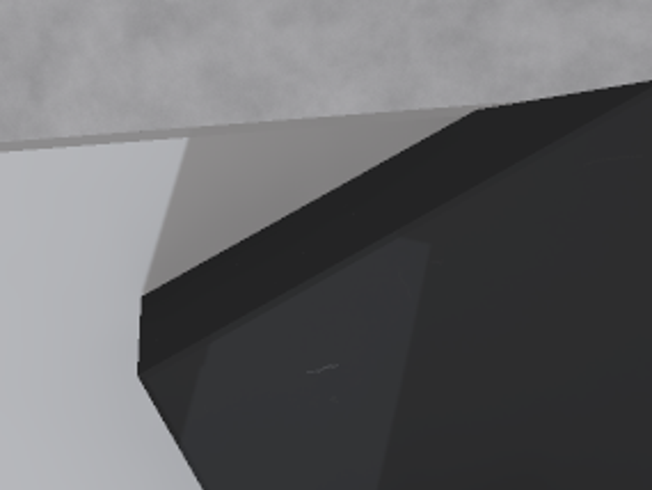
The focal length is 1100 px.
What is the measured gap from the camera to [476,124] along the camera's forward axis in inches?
7.68

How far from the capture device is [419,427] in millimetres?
137

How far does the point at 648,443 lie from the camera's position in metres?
0.14

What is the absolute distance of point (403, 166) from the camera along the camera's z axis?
193 mm

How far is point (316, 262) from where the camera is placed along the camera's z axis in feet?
0.47

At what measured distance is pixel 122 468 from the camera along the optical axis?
0.21 metres

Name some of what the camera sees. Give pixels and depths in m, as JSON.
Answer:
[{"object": "box", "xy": [520, 381], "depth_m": 0.139}]

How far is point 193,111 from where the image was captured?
45.00 inches
